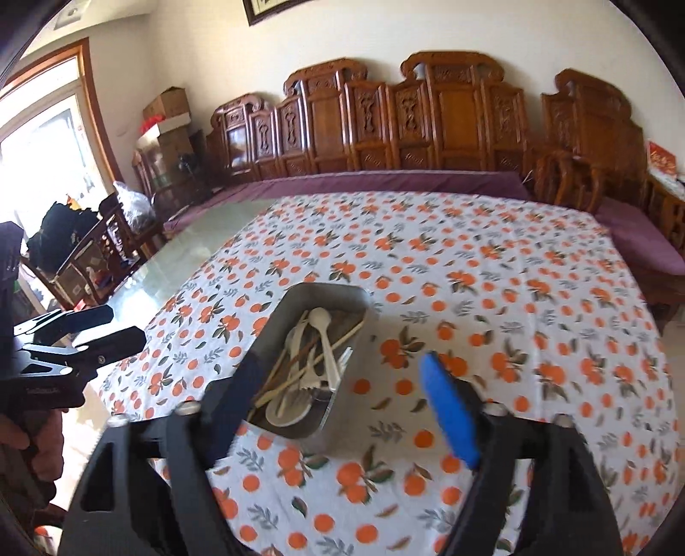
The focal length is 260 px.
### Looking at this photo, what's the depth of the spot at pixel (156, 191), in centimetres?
137 centimetres

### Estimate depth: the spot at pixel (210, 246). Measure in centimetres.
69 centimetres

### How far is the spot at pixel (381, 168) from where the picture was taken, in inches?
50 inches

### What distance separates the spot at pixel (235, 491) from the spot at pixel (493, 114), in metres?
1.51 metres

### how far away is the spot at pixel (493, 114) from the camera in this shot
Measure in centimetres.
89 centimetres

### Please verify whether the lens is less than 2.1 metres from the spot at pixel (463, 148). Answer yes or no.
yes

